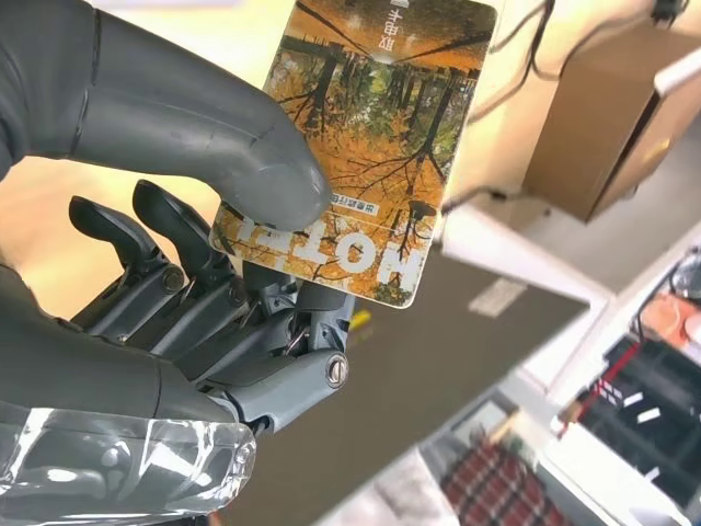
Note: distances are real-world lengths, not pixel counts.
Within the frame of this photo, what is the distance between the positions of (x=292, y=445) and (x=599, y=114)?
1.931 ft

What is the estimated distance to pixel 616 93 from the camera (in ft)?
2.057

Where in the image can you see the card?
(366, 144)

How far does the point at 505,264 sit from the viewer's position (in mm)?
651

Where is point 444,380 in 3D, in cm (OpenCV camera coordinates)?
(7.1, 9.1, 36.8)

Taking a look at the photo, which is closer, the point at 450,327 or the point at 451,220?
the point at 450,327

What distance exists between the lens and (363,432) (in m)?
0.331

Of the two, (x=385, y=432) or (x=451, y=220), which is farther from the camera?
(x=451, y=220)

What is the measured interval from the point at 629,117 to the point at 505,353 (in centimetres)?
41.9

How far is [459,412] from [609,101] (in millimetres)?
502

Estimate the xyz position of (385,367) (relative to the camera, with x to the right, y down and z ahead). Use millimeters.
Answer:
(28, 86, 391)

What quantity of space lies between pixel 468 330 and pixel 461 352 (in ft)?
0.104

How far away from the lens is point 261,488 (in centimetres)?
29.9

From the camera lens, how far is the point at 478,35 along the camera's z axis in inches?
5.02

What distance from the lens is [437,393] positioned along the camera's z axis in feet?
1.169

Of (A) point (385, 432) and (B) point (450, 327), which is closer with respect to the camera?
(A) point (385, 432)

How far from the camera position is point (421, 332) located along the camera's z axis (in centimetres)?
42.8

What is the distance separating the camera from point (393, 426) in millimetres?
333
